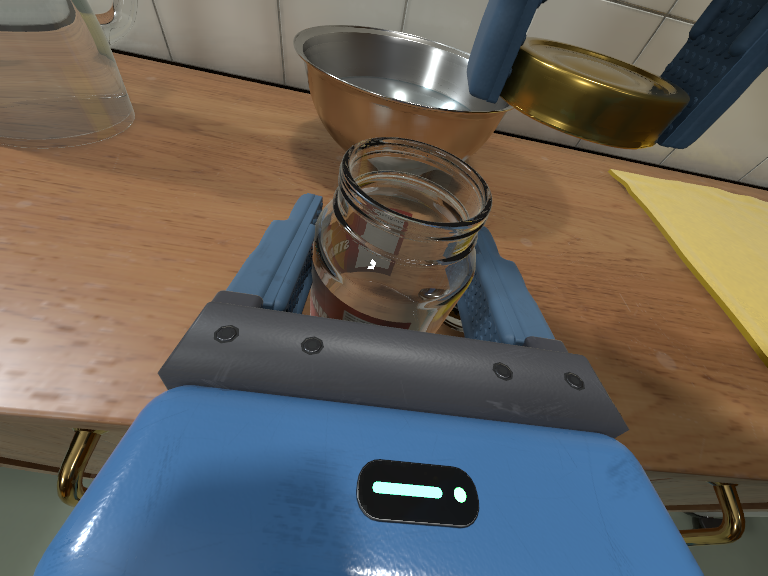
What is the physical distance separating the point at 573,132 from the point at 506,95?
2.6cm

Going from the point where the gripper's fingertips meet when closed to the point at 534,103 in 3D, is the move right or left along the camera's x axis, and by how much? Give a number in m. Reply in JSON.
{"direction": "right", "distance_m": 0.043}

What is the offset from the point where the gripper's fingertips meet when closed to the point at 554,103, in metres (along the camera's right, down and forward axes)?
(0.047, -0.028, -0.064)

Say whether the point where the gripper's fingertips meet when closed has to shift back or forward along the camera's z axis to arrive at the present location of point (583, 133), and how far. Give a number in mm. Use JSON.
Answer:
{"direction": "back", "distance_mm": 63}

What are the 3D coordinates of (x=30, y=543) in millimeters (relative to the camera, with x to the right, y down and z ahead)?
(-771, 558, 629)

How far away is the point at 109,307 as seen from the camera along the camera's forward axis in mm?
162

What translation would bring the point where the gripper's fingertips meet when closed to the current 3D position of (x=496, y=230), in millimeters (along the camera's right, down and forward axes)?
(102, -26, 121)

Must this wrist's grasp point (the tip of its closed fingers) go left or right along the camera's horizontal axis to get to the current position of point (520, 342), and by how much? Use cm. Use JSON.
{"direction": "right", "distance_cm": 3.8}

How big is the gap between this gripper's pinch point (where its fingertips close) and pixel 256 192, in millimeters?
157

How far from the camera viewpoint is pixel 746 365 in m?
0.220

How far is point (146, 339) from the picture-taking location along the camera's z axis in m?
0.155

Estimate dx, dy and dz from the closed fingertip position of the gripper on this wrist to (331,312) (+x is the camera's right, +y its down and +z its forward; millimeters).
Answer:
(-27, 39, -29)

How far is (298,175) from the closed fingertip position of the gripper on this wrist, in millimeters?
167

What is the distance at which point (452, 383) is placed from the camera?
6.1 cm

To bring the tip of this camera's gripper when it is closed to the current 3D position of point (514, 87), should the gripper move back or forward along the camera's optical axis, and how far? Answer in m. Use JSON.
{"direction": "back", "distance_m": 0.056}

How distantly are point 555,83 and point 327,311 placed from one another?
0.360 feet

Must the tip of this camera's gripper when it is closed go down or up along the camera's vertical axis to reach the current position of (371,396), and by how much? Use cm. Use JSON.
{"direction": "down", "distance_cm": 4.9}

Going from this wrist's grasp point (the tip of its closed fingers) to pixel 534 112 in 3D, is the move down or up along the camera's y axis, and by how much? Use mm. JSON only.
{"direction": "up", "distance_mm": 28}

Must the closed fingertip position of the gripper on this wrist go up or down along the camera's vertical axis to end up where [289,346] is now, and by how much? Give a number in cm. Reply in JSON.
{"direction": "down", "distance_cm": 4.1}
